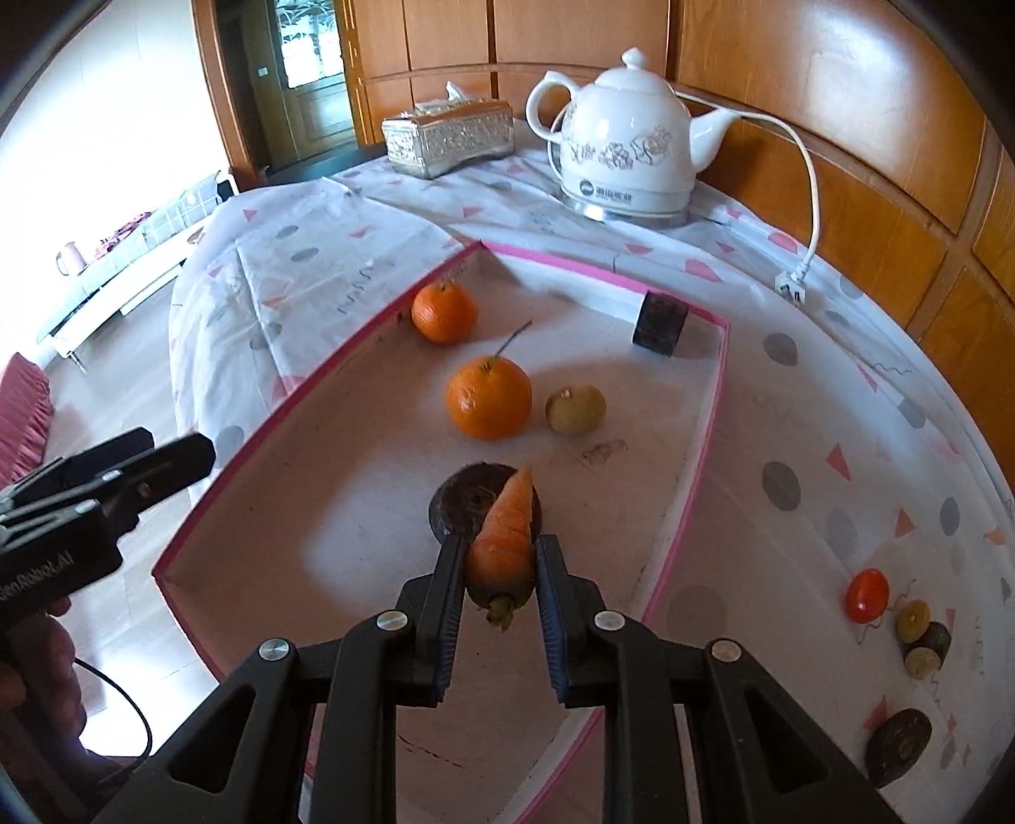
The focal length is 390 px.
What horizontal direction, left or right, takes the pink-rimmed tray at [308, 536] to the carrot in this picture? Return JSON.
Answer:
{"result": "right"}
What horizontal direction, left or right, takes the dark round fruit at [460, 508] to the white electric kettle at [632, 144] in this picture? Return JSON.
Answer:
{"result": "right"}
The dark round fruit at [460, 508] doesn't move, so does the white electric kettle have to travel farther from the camera or closer to the camera to get to it? Return JSON.
Answer:
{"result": "closer"}
Is the width of the carrot small enough for fingers that open to 40 mm? Return JSON.
Answer:
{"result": true}
For moving the white electric kettle to the carrot, state the direction in the image: up or down. Return JSON.
Answer:
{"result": "down"}
To get to the white electric kettle, does the dark round fruit at [460, 508] need to travel up or down in the frame? Return JSON.
Answer:
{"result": "up"}
is the pink-rimmed tray at [308, 536] closer to the camera than the carrot or farther? one word please
Return JSON.
Answer:
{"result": "farther"}
